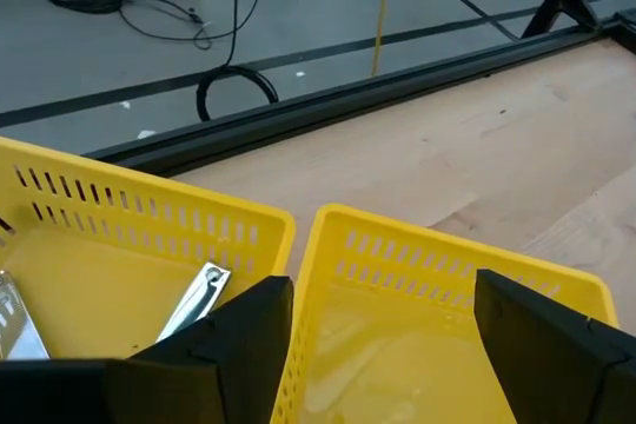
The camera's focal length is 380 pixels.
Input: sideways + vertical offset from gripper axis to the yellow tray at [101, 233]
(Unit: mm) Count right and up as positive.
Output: (-139, -21)
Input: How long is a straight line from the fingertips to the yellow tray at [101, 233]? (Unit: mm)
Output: 165
